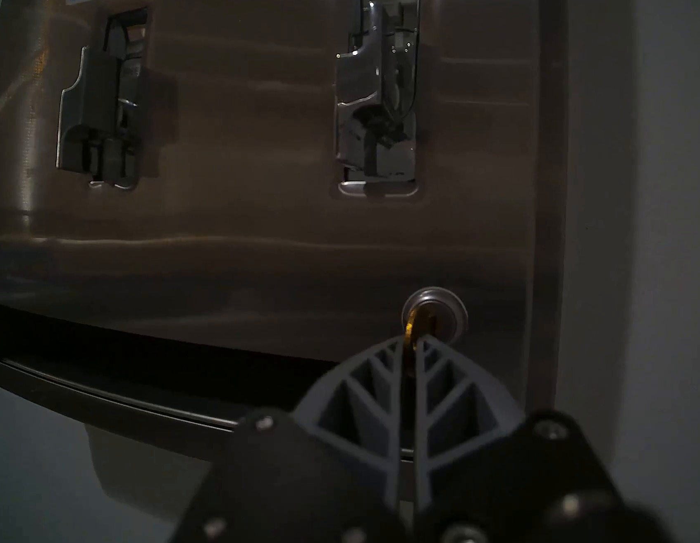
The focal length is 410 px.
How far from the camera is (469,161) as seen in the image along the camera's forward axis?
0.134 metres

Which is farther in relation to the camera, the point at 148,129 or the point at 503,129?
the point at 148,129

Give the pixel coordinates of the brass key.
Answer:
(413, 331)

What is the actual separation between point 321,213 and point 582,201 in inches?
4.63

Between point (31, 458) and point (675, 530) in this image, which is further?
point (31, 458)

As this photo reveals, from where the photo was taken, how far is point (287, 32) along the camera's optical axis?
0.147 metres

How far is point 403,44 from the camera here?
0.439 ft

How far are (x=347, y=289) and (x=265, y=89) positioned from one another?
84 mm

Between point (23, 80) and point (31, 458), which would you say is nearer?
point (23, 80)

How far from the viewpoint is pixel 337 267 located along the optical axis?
15.9cm

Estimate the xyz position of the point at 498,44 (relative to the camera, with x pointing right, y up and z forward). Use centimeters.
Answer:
(5.0, 7.8, 12.4)

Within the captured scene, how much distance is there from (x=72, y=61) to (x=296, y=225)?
0.143 m

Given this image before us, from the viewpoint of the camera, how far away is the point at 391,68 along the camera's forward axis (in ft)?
0.416

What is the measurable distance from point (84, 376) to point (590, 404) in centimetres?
25.4

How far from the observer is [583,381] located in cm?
17.7

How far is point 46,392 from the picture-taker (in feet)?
0.701

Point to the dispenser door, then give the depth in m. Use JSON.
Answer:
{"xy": [256, 240], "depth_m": 0.167}

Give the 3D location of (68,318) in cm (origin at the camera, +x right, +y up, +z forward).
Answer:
(-14.5, -2.5, 20.5)

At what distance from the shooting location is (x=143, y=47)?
16.6cm
